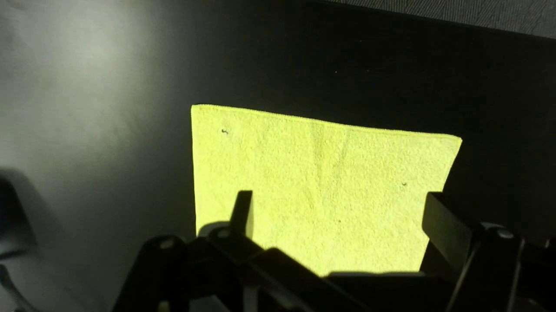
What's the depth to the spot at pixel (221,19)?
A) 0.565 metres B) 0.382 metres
B)
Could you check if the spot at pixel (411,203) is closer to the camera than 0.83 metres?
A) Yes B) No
A)
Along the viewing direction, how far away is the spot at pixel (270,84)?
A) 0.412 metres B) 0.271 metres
A)
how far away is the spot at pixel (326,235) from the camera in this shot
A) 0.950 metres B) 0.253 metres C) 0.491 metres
C)
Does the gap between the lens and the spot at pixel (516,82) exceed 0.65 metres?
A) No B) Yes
A)
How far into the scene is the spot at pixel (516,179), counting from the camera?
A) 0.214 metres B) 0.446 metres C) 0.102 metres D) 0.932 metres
B)
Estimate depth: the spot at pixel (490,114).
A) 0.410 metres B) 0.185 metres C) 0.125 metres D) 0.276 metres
A)
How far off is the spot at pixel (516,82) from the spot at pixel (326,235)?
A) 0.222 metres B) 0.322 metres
B)
